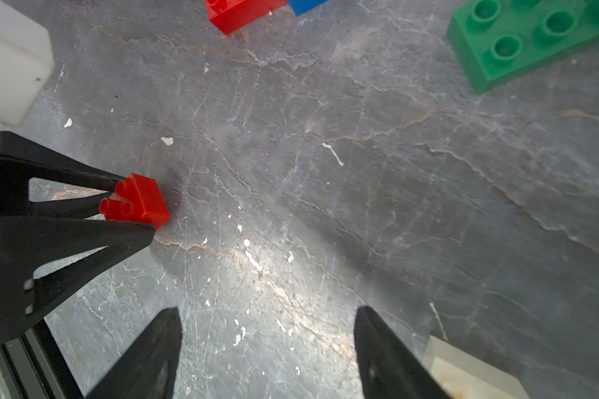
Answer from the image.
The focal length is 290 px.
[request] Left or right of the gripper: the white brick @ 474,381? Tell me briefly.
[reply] To bring the tool in line with the white brick @ 474,381, nudge it right.
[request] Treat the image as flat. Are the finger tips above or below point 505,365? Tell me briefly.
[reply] In the image, the finger tips are above point 505,365.
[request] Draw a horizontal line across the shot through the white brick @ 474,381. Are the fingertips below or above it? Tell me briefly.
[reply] In the shot, the fingertips are above the white brick @ 474,381.
